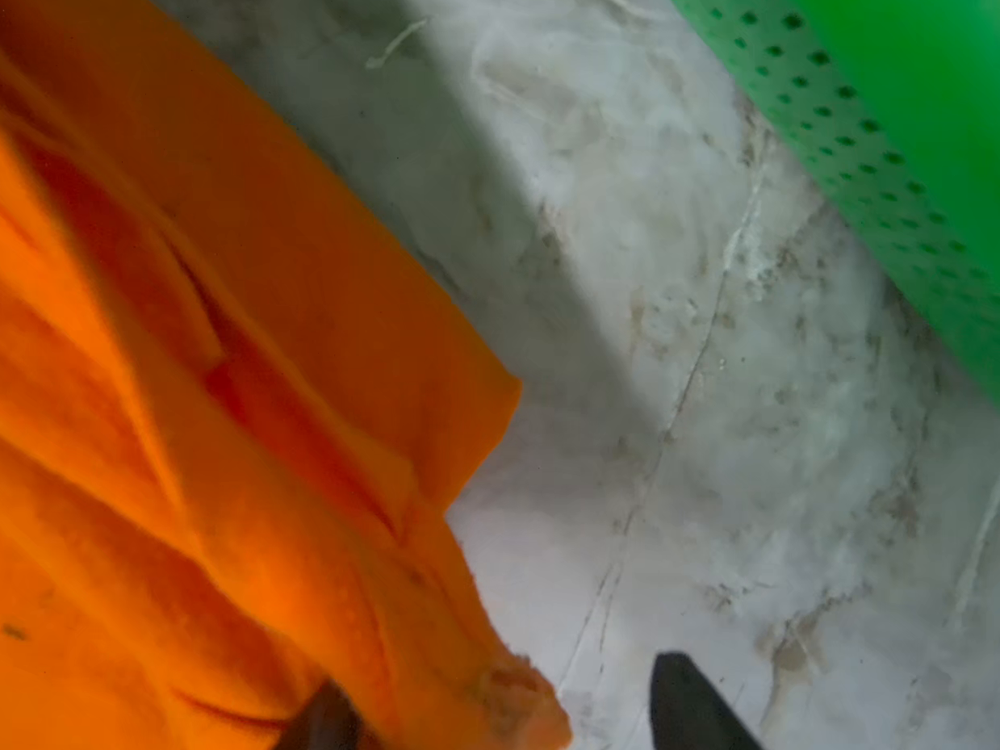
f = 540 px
the orange shirt at (106, 400) alignment move from the gripper axis (millimetres) ... left by 67, up by 45
gripper advance needed to reach the orange shirt at (106, 400) (millimetres) ... 14
